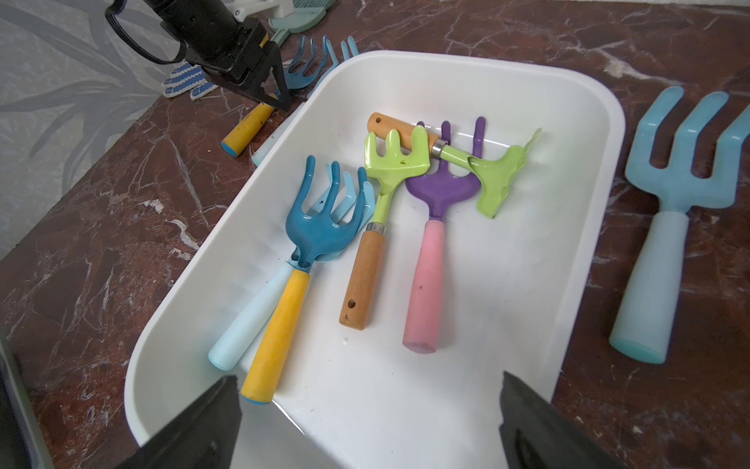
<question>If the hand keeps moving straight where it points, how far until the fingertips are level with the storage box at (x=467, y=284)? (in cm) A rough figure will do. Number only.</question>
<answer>12</answer>
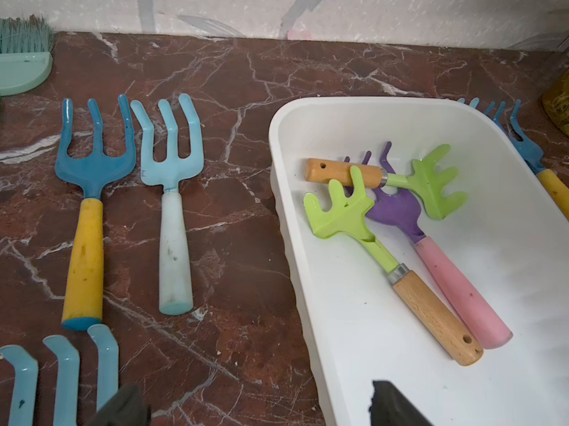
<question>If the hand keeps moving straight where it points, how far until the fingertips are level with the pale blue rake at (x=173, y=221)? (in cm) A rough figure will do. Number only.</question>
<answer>17</answer>
